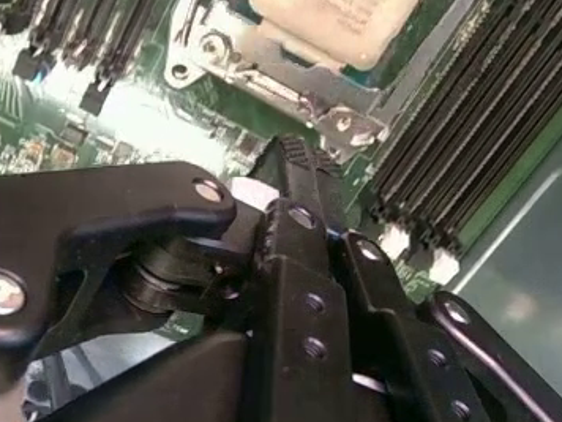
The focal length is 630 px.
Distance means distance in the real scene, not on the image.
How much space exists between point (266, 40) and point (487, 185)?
0.09 m

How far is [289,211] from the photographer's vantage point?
12.7 cm

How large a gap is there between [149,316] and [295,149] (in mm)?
68

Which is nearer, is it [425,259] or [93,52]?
[93,52]

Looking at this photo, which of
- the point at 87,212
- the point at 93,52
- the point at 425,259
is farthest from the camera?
the point at 425,259

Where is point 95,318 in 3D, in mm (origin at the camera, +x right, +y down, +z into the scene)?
(-31, 18, 102)

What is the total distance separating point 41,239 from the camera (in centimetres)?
7.9

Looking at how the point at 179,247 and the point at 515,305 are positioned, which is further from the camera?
the point at 515,305

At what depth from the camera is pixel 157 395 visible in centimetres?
7.1

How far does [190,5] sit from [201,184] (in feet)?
0.28

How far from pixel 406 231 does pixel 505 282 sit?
0.04 m

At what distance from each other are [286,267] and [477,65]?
12.6cm

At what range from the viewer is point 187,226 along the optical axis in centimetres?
10.5

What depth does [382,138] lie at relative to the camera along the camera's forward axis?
204 millimetres

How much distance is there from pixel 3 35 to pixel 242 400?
142mm

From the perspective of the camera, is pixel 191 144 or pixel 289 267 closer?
pixel 289 267

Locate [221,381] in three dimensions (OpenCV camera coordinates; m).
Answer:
(-0.007, 0.021, 0.078)

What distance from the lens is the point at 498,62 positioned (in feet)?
0.64

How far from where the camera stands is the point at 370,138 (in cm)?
20.4

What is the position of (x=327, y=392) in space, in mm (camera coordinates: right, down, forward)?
(6, 22, 75)

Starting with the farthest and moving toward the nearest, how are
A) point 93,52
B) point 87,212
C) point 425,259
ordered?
point 425,259 → point 93,52 → point 87,212

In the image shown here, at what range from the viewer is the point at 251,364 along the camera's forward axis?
0.262 feet

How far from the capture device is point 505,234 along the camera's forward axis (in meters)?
0.22
